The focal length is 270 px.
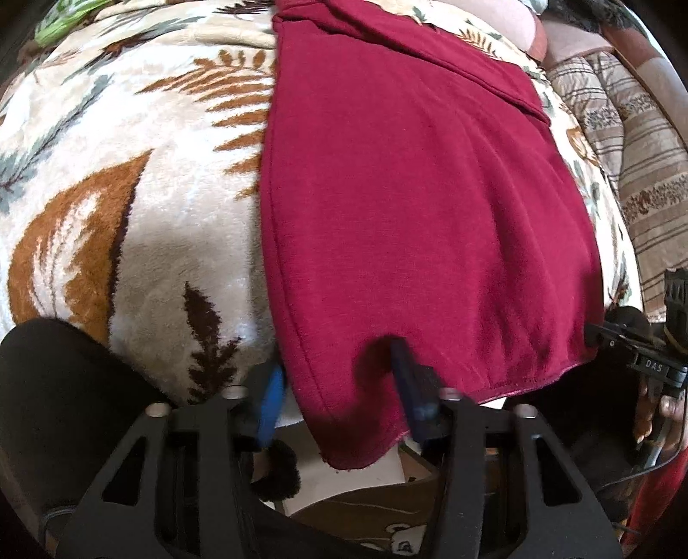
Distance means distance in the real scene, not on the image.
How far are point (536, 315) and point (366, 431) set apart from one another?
12.8 centimetres

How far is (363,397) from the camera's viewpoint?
0.337 ft

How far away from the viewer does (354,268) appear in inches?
4.61

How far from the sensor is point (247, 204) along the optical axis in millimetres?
116

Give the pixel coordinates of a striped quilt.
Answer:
(636,171)

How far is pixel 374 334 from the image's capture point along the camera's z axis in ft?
0.370

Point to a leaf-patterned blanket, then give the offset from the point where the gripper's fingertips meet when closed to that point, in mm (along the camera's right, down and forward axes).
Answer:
(163, 181), offset (-90, -86, -25)

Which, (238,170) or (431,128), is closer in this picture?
(238,170)

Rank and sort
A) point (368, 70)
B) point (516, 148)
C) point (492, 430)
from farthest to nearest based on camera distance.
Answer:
point (516, 148)
point (368, 70)
point (492, 430)

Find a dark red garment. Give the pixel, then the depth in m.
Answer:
(422,206), 0.137 m

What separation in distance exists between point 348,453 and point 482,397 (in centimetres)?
7.8

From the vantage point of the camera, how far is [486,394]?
4.73 inches

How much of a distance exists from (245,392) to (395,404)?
0.210 ft

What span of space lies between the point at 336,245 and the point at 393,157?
69mm

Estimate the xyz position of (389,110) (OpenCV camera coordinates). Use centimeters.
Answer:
(3.3, -11.7, 15.2)

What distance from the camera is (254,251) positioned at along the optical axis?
0.378 ft

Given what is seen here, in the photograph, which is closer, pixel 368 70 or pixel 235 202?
pixel 235 202

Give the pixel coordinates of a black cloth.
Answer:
[56,387]

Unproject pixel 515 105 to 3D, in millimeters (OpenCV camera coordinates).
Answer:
(227, -229, 231)

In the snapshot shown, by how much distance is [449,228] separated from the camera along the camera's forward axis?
138mm

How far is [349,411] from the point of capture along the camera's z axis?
9.9 cm
